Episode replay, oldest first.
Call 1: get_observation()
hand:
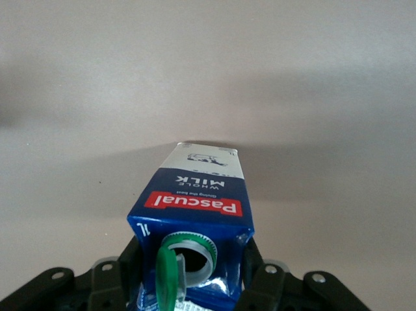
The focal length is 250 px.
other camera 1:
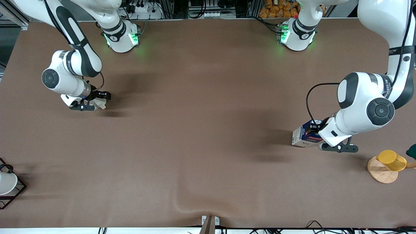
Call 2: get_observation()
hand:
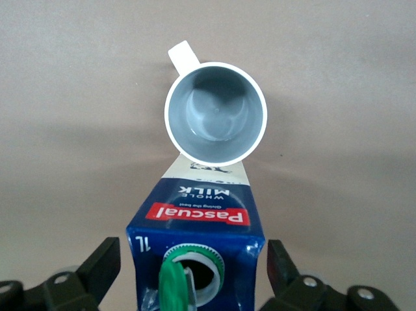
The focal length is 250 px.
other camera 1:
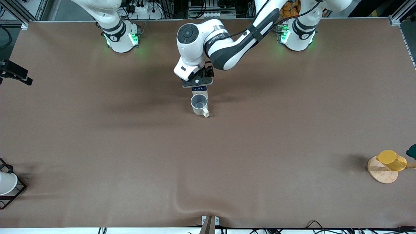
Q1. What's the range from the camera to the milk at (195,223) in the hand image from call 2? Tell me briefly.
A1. Around 13.1 centimeters.

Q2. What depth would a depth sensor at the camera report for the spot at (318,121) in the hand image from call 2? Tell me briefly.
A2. About 29.0 centimeters.

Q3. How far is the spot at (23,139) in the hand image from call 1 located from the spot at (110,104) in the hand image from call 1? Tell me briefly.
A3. Straight line: 12.9 centimeters.

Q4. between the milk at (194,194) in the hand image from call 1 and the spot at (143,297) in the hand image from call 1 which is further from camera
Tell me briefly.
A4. The milk at (194,194) in the hand image from call 1 is deeper.

